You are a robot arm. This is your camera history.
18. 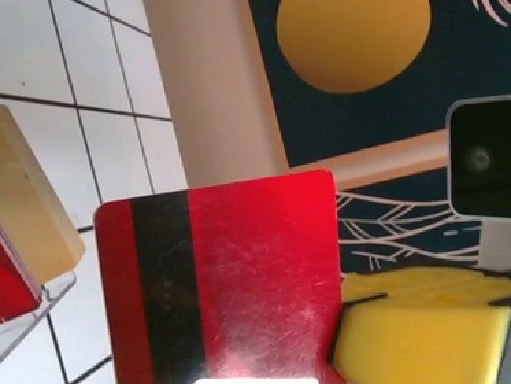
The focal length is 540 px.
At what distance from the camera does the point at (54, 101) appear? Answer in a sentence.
It's 430 millimetres away.
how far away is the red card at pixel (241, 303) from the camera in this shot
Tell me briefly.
Around 109 millimetres.
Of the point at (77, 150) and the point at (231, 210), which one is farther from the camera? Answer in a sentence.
The point at (77, 150) is more distant.
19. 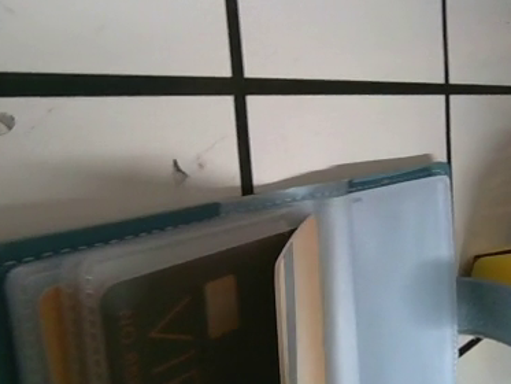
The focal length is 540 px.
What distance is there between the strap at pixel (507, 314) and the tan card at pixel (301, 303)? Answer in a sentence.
I'd say 96 millimetres.
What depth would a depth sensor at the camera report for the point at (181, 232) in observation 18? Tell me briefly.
About 103 millimetres.
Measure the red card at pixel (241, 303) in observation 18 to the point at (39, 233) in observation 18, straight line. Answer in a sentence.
My estimate is 184 millimetres.
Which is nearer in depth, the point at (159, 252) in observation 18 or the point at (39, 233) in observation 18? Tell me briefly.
Going with the point at (159, 252) in observation 18.
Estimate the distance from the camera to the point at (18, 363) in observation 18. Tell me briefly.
Around 326 millimetres.
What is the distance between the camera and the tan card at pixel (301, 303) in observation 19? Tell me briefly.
120 millimetres.
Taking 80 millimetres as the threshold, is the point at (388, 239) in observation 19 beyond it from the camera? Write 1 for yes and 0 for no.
1
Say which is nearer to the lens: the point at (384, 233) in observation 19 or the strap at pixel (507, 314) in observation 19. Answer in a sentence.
The point at (384, 233) in observation 19 is closest.
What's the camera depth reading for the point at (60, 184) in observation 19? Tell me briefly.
Estimated at 95 millimetres.
